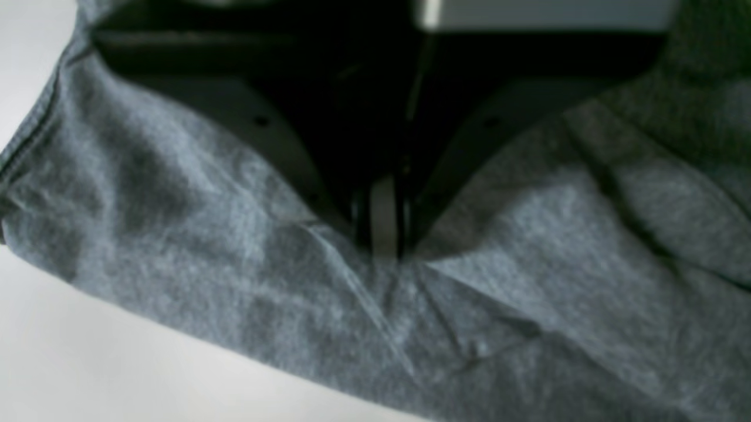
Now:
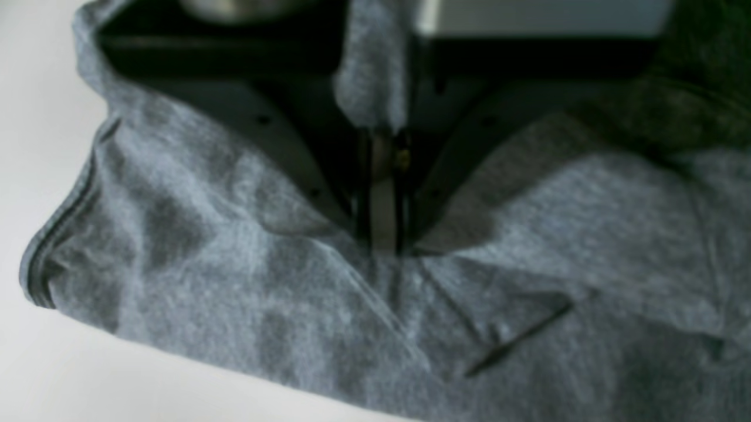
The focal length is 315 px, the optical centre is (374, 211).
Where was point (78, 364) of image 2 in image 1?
[35, 311]
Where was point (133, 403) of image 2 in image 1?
[99, 357]
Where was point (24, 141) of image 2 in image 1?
out of view
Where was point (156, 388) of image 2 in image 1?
[125, 347]
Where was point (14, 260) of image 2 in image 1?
out of view
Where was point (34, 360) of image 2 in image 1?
out of view
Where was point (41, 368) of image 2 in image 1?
out of view
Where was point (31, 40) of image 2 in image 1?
out of view
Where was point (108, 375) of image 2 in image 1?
[70, 327]
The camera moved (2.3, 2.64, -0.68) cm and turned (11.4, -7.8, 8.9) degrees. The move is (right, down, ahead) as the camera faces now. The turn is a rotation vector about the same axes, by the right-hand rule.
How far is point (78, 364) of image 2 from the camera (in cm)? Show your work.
Match in image 1: (35, 311)
Lens distortion: small
With the camera's turn undone = (35, 311) rotated by (-11.4, 7.8, -8.9) degrees = (112, 416)
Shift in y = 416 - 364 = 52 px
Pixels from centre = 416 - 211 = 205 px
Depth = (focal length * move down - pixels from centre * move ahead) / shift = (315 * 2.64 - 205 * (-0.68)) / 52 = (831.6 - (-139.4)) / 52 = 971 / 52 = 18.7 cm
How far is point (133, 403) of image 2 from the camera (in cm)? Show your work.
Match in image 1: (99, 357)
Lens distortion: small
With the camera's turn undone = (99, 357) rotated by (-11.4, 7.8, -8.9) degrees = (168, 462)
Shift in y = 462 - 403 = 59 px
Pixels from centre = 462 - 211 = 251 px
Depth = (focal length * move down - pixels from centre * move ahead) / shift = (315 * 2.64 - 251 * (-0.68)) / 59 = (831.6 - (-170.68)) / 59 = 1002.28 / 59 = 17.0 cm
